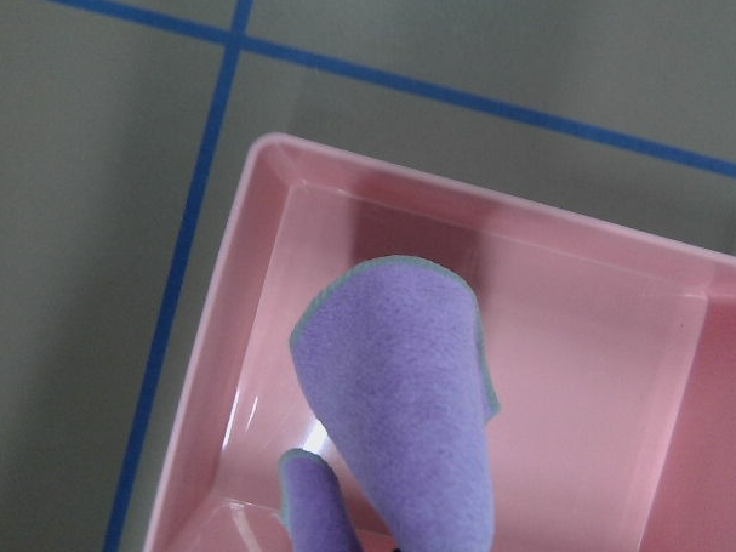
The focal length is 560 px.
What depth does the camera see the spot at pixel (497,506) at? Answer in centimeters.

39.3 cm, roughly.

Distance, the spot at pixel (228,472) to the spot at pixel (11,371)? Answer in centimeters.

Straight line: 16.1 cm.

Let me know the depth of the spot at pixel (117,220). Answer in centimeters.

37.9 cm from the camera.

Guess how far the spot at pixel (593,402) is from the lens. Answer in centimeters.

It's about 39.0 cm away.

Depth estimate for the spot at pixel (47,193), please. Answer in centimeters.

Around 37.7 cm.

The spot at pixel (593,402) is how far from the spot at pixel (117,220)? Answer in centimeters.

Around 34.9 cm, point to point.

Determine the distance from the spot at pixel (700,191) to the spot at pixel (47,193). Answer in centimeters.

Close to 44.6 cm.

